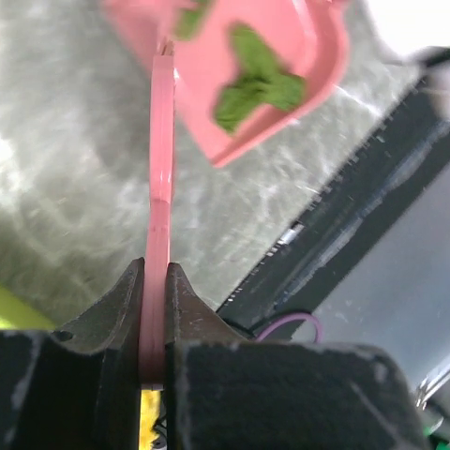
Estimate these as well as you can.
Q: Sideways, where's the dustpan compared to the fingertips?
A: 101 millimetres to the right
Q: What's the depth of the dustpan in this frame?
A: Roughly 276 millimetres
